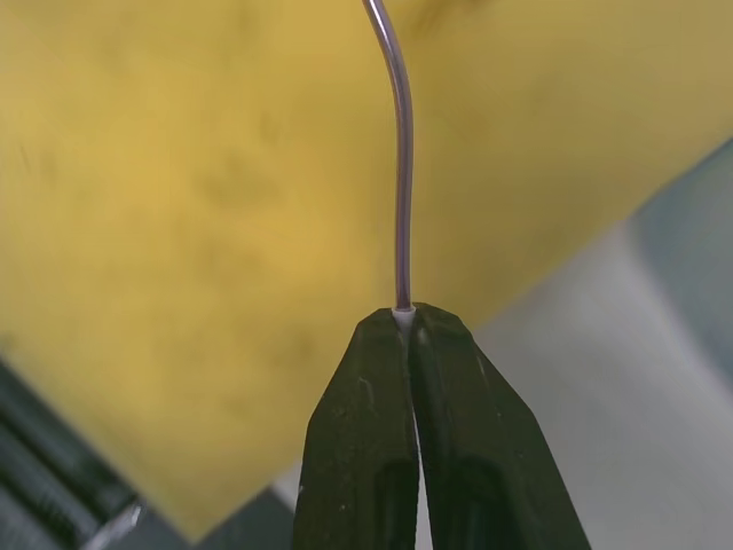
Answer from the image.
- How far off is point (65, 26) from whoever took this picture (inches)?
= 4.5
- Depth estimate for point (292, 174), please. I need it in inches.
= 4.8
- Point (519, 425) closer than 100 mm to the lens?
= yep
